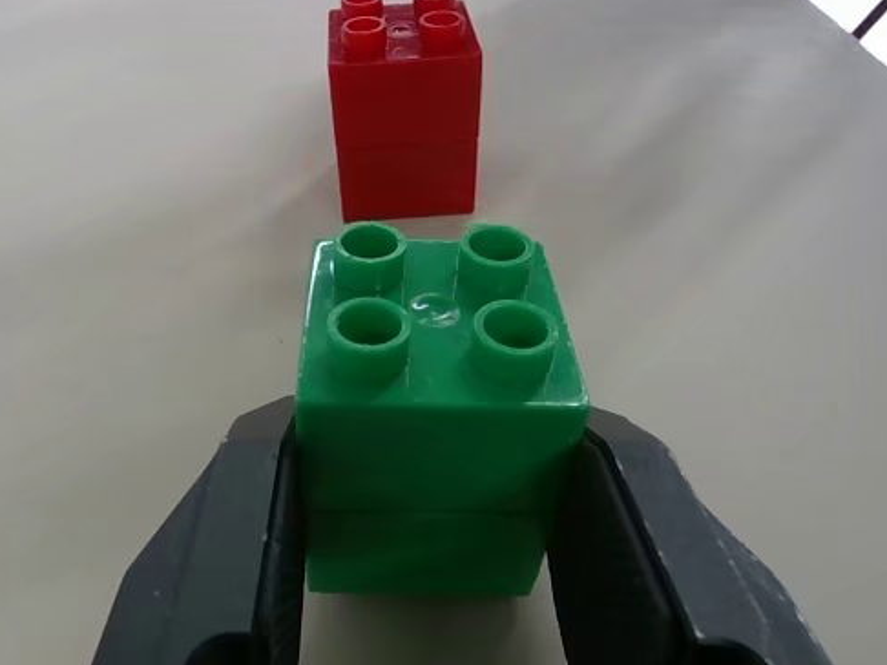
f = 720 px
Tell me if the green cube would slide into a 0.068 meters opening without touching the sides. yes
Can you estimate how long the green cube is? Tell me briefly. About 0.050 meters, I think.
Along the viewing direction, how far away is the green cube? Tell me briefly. Around 0.078 meters.
